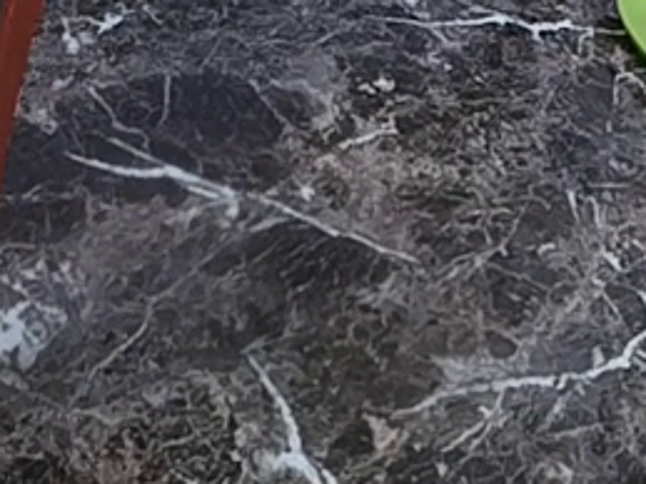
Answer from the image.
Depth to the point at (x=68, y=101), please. approximately 39.0 centimetres
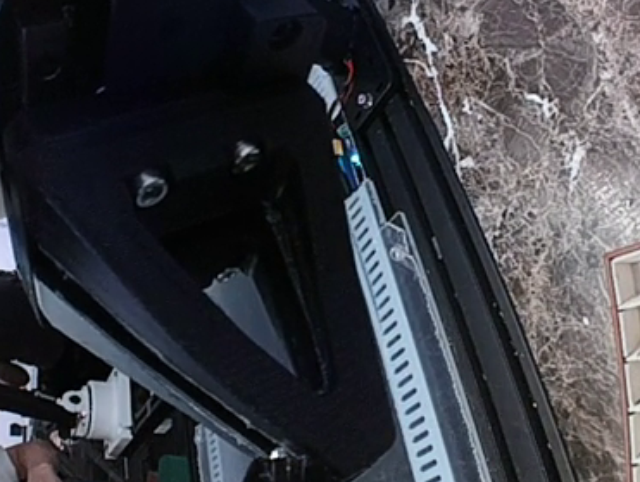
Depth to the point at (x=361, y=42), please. approximately 52.0 centimetres
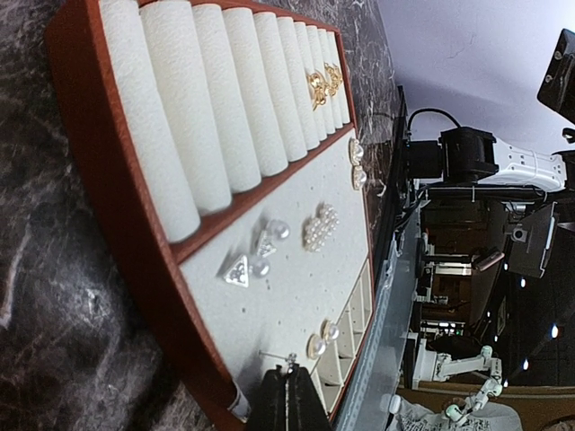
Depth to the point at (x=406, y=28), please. approximately 47.7 centimetres
